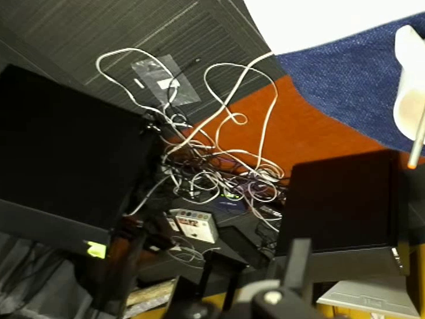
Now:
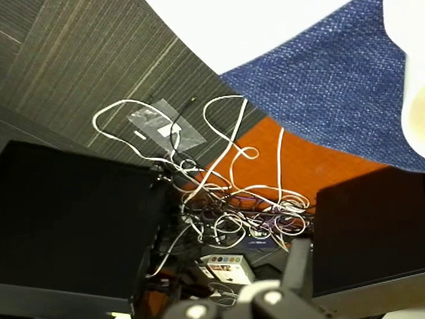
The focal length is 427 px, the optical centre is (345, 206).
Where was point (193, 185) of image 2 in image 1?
[179, 139]
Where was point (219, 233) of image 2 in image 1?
[195, 188]
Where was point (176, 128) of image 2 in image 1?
[175, 83]
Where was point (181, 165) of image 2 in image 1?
[172, 118]
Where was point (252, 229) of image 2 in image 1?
[226, 190]
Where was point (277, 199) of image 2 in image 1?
[255, 166]
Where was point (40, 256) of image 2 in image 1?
[29, 178]
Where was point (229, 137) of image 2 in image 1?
[222, 101]
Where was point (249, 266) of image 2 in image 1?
[215, 225]
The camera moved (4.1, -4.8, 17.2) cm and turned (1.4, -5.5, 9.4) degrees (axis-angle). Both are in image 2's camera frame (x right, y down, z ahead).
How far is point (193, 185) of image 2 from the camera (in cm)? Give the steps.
Match in image 1: (179, 139)
Lens distortion: small
With the camera's turn undone = (179, 139) rotated by (-1.4, 5.5, -9.4) degrees = (217, 175)
Shift in x = 217 - 193 = 24 px
Pixels from centre = 217 - 345 = -128 px
Depth = (focal length · move right - pixels from centre · move ahead) / shift = (427 · 4.1 - (-128) · 17.2) / 24 = (1750.7 - (-2201.6)) / 24 = 3952.3 / 24 = 164.7 cm
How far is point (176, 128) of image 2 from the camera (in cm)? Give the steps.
Match in image 1: (175, 83)
Lens distortion: small
With the camera's turn undone = (175, 83) rotated by (-1.4, 5.5, -9.4) degrees = (206, 123)
Shift in x = 206 - 176 = 30 px
Pixels from centre = 206 - 345 = -139 px
Depth = (focal length · move right - pixels from centre · move ahead) / shift = (427 · 4.1 - (-139) · 17.2) / 30 = (1750.7 - (-2390.8)) / 30 = 4141.5 / 30 = 138.1 cm
